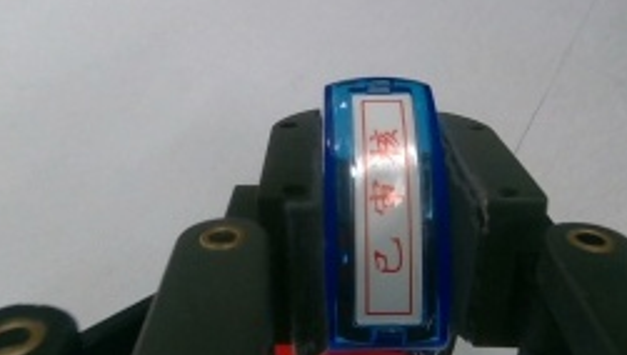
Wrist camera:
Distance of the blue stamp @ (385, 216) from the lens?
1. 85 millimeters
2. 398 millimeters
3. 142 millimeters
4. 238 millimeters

1

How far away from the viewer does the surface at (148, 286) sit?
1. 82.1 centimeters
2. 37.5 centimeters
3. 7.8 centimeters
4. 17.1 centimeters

4

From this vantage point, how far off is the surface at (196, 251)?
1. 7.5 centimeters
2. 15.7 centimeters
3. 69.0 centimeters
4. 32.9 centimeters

1

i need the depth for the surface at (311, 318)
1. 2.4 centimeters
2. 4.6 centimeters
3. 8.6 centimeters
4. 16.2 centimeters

3

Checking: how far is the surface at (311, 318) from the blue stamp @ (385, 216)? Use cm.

2.0 centimeters

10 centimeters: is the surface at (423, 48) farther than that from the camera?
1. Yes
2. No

1

